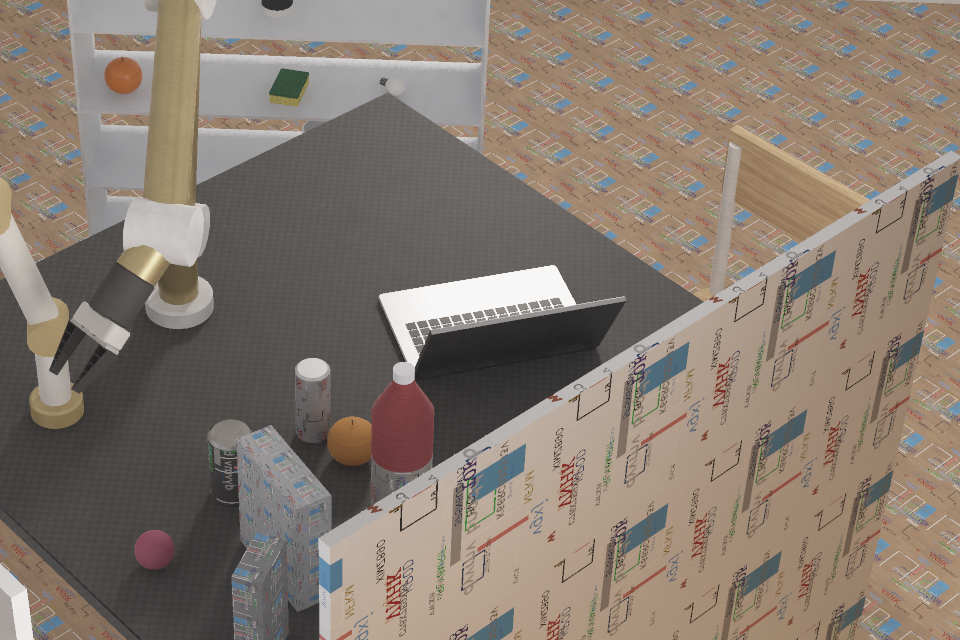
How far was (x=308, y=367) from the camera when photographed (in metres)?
3.359

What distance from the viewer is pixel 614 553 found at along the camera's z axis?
9.978 feet

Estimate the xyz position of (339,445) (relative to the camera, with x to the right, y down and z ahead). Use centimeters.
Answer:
(-20.9, 18.7, 335.2)

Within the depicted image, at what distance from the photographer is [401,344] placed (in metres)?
3.594

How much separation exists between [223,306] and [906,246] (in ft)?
3.709

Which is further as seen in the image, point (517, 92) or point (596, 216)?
point (517, 92)

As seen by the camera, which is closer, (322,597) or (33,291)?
(322,597)

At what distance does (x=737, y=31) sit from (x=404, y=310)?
8.680 ft

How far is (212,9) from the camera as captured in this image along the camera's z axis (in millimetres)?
3391

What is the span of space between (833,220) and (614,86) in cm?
176.6

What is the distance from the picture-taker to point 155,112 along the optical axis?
3215 mm

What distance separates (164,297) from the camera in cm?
360.9

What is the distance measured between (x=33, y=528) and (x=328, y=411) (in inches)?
18.49

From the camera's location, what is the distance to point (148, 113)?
4641mm

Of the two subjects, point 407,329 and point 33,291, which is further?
point 407,329

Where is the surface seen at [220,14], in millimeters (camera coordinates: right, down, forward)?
(-528, -621, 4575)

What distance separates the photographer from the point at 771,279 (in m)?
2.960
